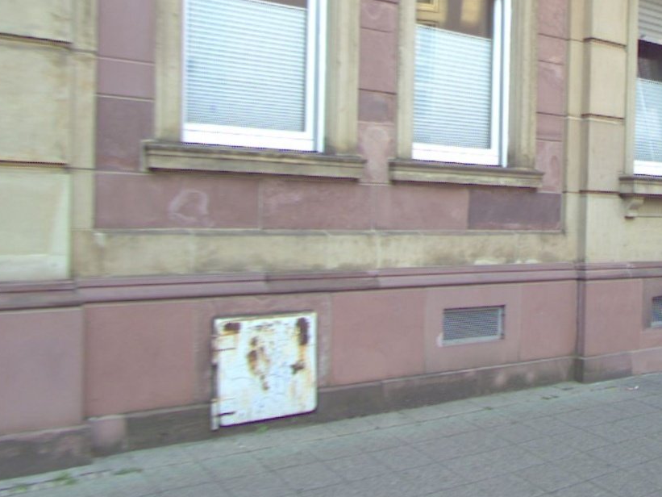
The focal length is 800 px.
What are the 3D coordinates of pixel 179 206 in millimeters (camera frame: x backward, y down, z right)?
(-4796, -237, -867)

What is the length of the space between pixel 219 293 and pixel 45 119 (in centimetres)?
133

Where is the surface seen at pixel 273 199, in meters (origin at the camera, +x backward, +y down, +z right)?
(-5.09, -0.30, -0.34)

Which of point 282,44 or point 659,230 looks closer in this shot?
point 282,44

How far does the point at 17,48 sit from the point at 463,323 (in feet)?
11.2

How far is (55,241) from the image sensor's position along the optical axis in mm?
4328

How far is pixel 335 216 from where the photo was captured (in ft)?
17.4

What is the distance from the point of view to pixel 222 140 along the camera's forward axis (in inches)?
199

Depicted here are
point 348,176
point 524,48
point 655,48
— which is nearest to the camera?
point 348,176

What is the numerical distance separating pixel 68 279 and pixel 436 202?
2.56 metres

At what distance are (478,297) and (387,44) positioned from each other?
1872 millimetres

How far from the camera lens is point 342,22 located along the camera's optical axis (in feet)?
17.3

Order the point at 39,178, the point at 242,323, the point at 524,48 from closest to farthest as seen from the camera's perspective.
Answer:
1. the point at 39,178
2. the point at 242,323
3. the point at 524,48

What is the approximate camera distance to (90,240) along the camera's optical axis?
452 centimetres

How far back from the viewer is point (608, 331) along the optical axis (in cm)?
641

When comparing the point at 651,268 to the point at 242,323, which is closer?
the point at 242,323

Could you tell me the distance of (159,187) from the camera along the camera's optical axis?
4.72 m

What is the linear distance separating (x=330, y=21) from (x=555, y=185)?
229cm

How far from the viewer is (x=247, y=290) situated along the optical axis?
16.2 feet

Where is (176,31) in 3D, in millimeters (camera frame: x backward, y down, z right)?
(-4721, -1202, -880)

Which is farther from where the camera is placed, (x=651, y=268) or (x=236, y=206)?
(x=651, y=268)

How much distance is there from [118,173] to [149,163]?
7.3 inches

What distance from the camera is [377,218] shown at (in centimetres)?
547
